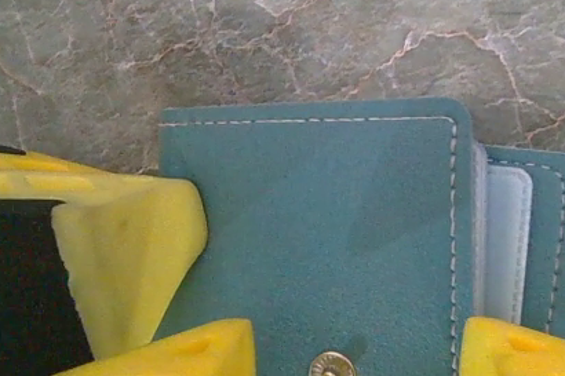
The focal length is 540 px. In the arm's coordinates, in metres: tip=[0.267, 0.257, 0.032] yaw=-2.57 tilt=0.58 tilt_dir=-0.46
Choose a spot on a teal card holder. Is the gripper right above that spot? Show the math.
Teal card holder: pixel (325, 229)
Where the gripper would land: (368, 333)
Offset right in the picture ~ -0.009 m
Offset up in the picture ~ 0.019 m
Picture right, in the arm's axes = (cos(yaw), sin(yaw)) = (cos(-2.57), sin(-2.57)) = (-0.841, -0.541)
Picture up, in the arm's axes = (-sin(yaw), cos(yaw)) = (0.541, -0.841)
Move = offset right * picture right + offset up * picture up = -0.009 * (-0.841, -0.541) + 0.019 * (0.541, -0.841) = (0.018, -0.011) m
New position = tip + move = (0.267, 0.257) + (0.018, -0.011) = (0.285, 0.246) m
Length of the move = sqrt(0.018**2 + (-0.011)**2) = 0.021 m
Lined up (within 0.02 m)? 0.021 >= 0.02, so no
